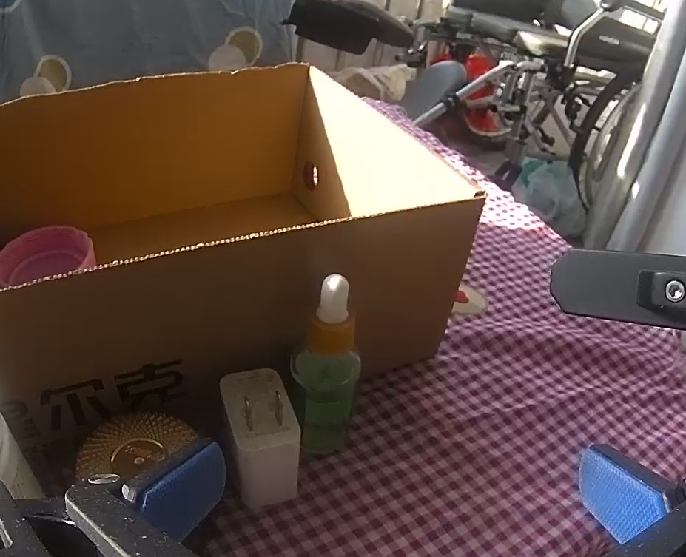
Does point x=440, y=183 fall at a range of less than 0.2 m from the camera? No
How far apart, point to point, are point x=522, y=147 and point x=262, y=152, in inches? 38.4 in
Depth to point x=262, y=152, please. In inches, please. 16.4 in
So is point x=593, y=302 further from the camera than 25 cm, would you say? No
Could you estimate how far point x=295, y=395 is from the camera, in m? 0.242 m
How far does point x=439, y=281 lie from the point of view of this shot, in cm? 27.7 cm
